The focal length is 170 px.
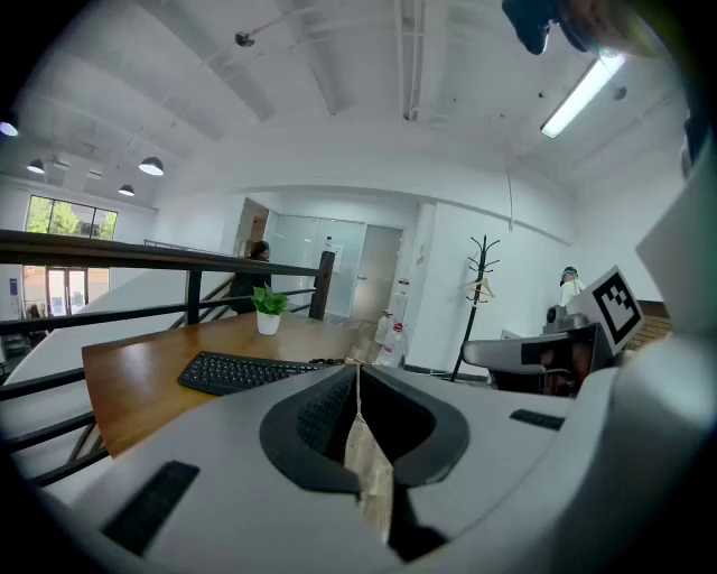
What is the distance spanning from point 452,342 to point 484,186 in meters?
2.025

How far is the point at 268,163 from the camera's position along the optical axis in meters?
2.258

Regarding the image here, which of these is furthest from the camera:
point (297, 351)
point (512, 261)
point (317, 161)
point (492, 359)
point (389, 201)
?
point (389, 201)

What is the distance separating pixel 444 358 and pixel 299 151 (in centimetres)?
349.5

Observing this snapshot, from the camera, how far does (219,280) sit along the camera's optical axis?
2.257 metres

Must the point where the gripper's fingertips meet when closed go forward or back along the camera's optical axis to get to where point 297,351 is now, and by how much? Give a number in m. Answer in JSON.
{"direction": "forward", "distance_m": 0.465}

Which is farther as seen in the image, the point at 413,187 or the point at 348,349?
the point at 413,187

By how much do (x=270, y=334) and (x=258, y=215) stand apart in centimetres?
420.1

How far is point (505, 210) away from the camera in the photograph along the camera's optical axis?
1674mm

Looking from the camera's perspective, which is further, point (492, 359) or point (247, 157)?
point (247, 157)

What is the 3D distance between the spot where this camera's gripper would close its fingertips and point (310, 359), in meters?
0.510

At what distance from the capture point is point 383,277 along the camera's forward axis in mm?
3756

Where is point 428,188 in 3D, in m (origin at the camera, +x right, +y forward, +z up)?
(0.885, 1.873, 1.146)

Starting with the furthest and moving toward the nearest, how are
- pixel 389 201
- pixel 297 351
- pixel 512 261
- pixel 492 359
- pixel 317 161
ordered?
1. pixel 389 201
2. pixel 317 161
3. pixel 512 261
4. pixel 297 351
5. pixel 492 359

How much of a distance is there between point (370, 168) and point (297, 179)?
1.065m

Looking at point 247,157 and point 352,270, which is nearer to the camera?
point 247,157

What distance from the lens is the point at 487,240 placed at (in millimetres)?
1724

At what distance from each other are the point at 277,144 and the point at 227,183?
3.907ft

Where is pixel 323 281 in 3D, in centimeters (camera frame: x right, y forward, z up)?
(-41.8, 204.2, -1.4)

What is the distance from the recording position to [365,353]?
227.6 cm

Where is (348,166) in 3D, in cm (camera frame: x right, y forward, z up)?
(-11.4, 203.6, 154.4)

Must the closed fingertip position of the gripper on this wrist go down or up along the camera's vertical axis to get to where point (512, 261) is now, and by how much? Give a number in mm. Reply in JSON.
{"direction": "up", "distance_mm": 287}

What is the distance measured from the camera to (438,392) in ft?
0.215

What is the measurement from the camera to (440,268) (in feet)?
6.077

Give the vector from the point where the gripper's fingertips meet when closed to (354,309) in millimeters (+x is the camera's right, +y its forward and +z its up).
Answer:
(-75, 3749, -619)

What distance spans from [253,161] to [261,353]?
3266 millimetres

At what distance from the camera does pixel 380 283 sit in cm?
376.9
